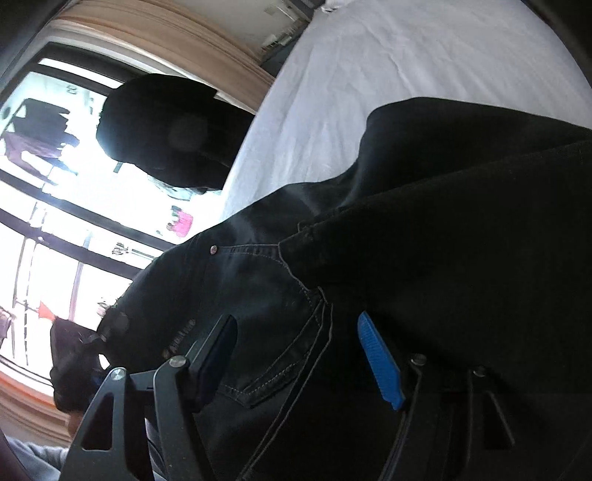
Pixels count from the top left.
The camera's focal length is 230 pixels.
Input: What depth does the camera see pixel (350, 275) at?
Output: About 118 millimeters.
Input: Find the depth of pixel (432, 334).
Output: About 83 millimeters.
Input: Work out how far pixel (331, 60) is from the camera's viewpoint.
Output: About 290 millimeters.
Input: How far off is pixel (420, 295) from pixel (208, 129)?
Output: About 1038 millimeters.
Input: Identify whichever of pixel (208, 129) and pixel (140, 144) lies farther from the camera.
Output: Pixel (208, 129).
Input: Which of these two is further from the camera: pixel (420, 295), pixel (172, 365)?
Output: Pixel (420, 295).
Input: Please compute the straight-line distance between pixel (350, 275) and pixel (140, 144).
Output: About 1011 millimeters.
